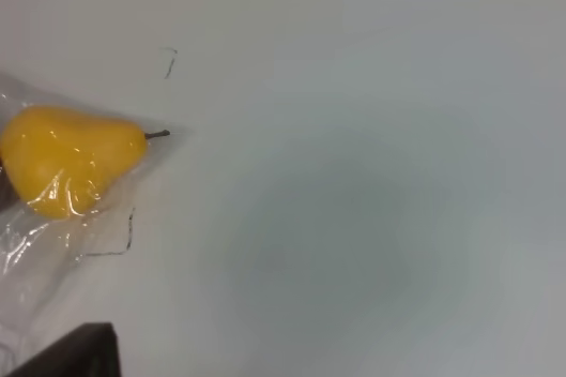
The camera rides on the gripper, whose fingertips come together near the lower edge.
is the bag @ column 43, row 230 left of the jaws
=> Yes.
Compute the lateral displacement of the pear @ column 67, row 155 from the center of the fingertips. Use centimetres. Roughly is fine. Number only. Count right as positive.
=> -18
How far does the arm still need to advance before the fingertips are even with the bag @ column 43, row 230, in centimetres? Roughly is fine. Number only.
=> 31
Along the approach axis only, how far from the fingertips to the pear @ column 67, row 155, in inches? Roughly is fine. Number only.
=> 12
